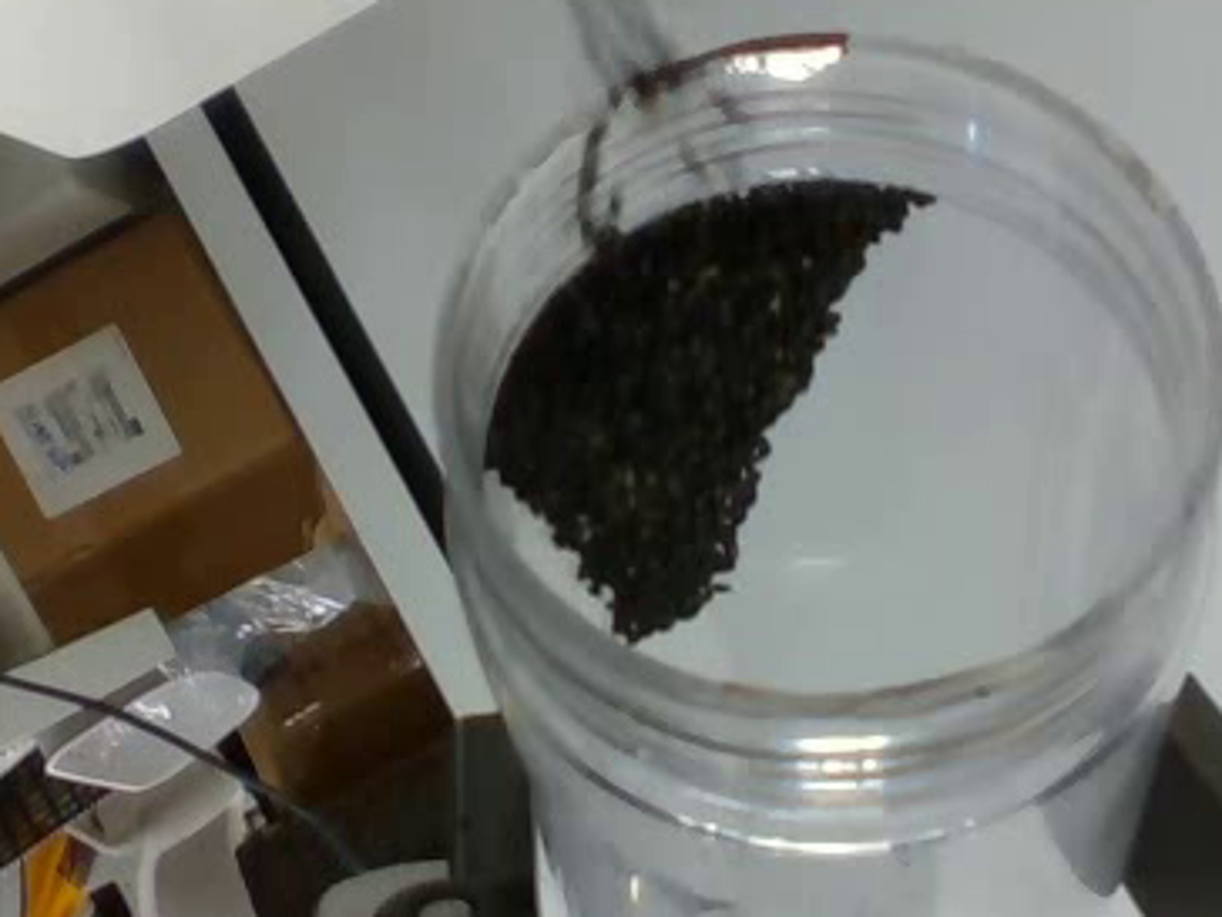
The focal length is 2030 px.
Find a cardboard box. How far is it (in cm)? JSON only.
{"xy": [122, 441], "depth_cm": 134.4}
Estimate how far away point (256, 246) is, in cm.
115.5
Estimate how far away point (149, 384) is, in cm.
133.6
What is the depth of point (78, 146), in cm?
76.6
